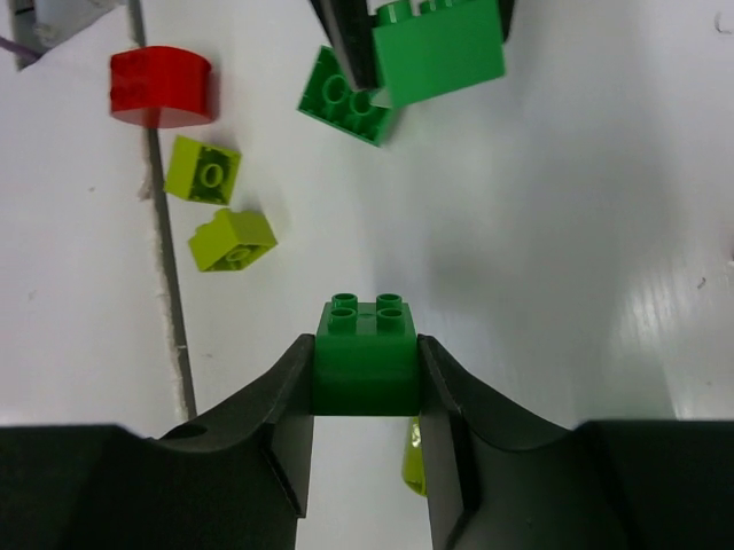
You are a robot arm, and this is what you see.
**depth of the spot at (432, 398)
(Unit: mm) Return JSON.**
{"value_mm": 106}

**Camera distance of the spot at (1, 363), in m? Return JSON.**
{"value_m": 0.375}

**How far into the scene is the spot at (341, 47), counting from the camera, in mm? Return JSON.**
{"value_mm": 112}

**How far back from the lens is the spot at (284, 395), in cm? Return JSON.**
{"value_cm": 9.3}

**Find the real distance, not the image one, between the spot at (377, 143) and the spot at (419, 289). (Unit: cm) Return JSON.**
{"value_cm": 6.9}

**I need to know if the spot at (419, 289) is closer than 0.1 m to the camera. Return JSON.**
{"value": false}

